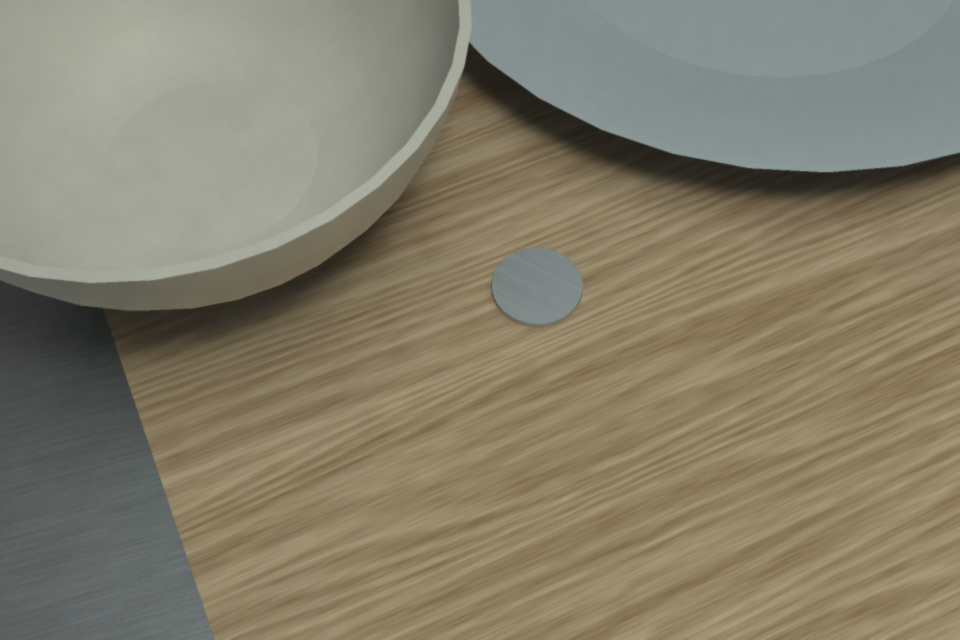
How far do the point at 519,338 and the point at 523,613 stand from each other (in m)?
0.07

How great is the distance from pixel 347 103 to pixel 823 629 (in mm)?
196

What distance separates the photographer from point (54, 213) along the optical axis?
31.3cm

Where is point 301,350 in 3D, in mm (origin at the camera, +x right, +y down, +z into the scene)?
(-48, 8, 299)

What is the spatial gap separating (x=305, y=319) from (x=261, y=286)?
0.131 feet

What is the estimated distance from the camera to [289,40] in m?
0.34

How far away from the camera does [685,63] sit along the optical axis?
34.3 cm

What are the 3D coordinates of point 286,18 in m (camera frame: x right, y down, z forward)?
(-0.059, -0.093, 0.344)

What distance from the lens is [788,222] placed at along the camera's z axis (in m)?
0.32

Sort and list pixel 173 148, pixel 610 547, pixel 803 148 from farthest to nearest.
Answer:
1. pixel 173 148
2. pixel 803 148
3. pixel 610 547

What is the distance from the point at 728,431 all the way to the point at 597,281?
5.5 centimetres

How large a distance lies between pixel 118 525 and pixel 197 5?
6.43 inches

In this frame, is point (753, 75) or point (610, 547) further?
point (753, 75)

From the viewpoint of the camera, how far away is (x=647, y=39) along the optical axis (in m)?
0.35

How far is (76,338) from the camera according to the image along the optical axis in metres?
0.30

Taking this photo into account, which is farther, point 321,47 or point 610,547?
point 321,47

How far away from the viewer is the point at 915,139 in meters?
0.31

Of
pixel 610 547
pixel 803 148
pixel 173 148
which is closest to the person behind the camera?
pixel 610 547

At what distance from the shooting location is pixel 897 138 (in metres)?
0.31

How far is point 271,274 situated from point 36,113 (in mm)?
117

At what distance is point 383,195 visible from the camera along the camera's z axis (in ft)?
0.85

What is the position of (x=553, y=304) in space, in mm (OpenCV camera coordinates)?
(20, -4, 303)
